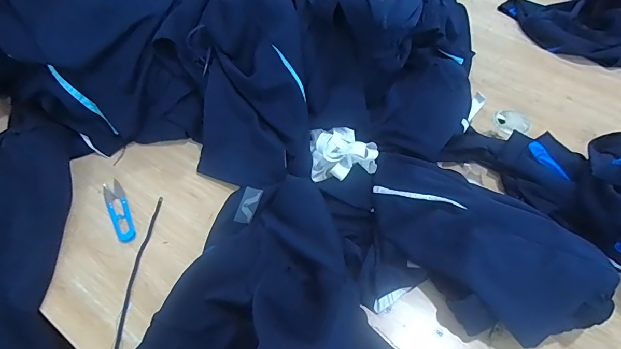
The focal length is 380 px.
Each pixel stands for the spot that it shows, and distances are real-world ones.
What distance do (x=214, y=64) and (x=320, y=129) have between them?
0.199 m

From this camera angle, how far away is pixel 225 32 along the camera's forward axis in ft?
1.949

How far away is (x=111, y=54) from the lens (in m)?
0.597

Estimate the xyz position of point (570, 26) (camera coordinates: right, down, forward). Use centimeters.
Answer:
(53.6, -30.6, 78.4)

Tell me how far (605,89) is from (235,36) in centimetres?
70.2

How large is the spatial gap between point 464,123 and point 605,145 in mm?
204

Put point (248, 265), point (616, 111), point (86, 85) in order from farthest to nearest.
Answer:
point (616, 111)
point (86, 85)
point (248, 265)

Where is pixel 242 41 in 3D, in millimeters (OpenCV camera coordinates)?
(-107, -211, 602)

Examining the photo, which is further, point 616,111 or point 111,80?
point 616,111

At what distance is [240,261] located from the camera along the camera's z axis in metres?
0.519

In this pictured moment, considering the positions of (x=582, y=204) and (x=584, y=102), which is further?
(x=584, y=102)

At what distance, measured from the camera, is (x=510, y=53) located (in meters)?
0.799

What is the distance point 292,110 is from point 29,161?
1.335 feet

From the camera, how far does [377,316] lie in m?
0.492

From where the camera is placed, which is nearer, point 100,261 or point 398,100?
point 100,261

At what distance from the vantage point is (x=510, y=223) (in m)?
0.478

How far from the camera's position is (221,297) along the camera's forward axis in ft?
1.577

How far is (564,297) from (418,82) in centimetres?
35.9

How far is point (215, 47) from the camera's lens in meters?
0.607

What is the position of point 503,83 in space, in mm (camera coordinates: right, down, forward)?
(379, -180, 747)

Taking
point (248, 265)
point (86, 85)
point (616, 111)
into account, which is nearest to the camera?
point (248, 265)

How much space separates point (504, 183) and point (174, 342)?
529 millimetres

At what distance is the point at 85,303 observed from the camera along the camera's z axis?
0.497 meters
